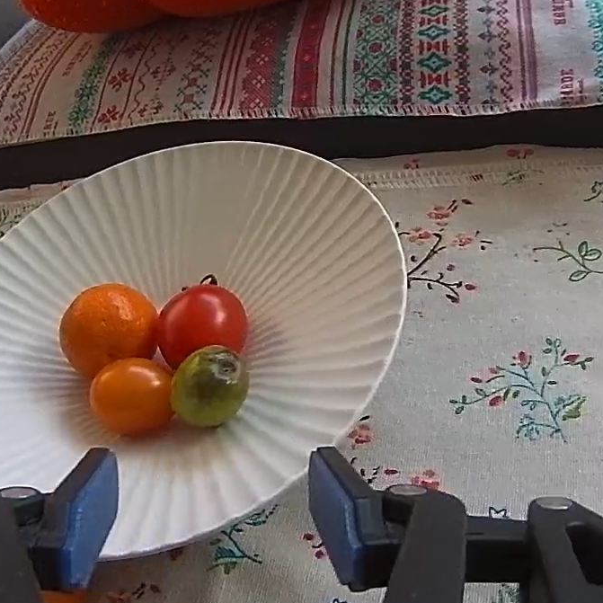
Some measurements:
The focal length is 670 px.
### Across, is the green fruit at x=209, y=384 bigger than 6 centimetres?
no

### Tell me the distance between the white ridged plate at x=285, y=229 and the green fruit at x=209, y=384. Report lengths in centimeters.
approximately 8.9 centimetres

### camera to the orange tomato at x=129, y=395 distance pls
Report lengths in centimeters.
approximately 25.8 centimetres

